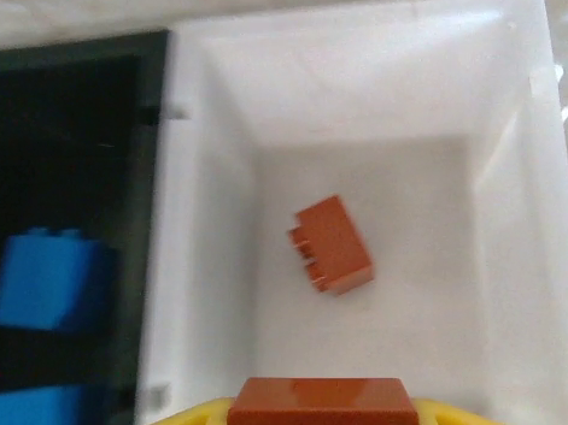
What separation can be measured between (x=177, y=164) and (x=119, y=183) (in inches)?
4.06

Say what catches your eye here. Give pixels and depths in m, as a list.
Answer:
- orange-brown lego (322, 417): 0.070 m
- black container (42, 110): 0.209 m

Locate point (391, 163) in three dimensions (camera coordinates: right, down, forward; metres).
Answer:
(0.049, -0.023, 0.218)

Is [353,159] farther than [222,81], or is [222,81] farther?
[353,159]

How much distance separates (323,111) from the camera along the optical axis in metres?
0.204

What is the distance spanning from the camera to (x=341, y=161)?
0.733ft

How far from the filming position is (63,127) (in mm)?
221

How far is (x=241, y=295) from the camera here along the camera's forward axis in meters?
0.189

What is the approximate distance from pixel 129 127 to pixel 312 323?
0.122 metres

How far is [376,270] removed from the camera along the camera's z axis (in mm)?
204

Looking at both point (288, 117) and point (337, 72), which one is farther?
point (288, 117)

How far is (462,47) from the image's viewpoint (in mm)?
164

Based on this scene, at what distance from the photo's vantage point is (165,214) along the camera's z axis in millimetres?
147

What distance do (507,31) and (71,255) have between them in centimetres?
18.3

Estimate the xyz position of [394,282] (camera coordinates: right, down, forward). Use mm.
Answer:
(48, 30, 200)

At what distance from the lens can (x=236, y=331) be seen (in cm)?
18.1

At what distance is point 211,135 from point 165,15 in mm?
146

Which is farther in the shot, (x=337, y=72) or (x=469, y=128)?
(x=469, y=128)
